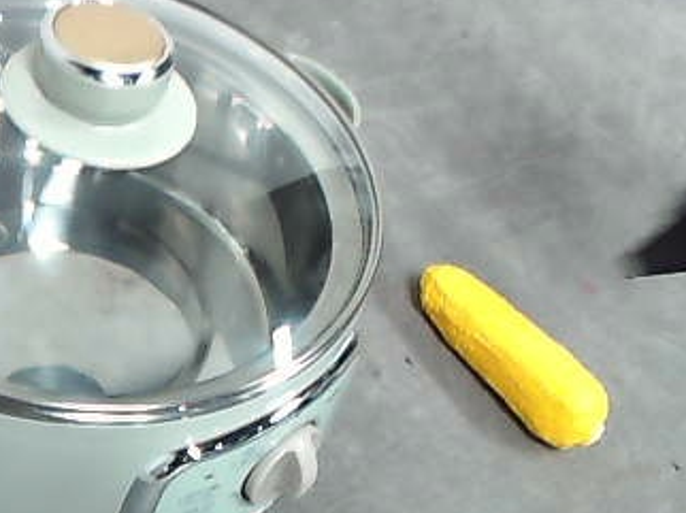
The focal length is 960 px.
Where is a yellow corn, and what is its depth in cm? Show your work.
Location: (550, 392)
Opposite edges: (427, 268), (597, 438)
Size in the image = sqrt((597 - 427)^2 + (438 - 268)^2) = 240 px
Real size: about 13.6 cm
Distance = focal length * real size / size in the image = 960 * 13.6 / 240 = 54.4 cm
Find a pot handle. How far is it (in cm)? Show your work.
Location: (333, 86)
Opposite edges: (302, 55), (361, 117)
Size in the image = sqrt((361 - 302)^2 + (117 - 55)^2) = 86 px
Real size: about 4.3 cm
Distance = focal length * real size / size in the image = 960 * 4.3 / 86 = 48.0 cm
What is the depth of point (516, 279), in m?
0.61
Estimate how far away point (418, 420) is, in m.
0.52
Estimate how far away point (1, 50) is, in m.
0.42
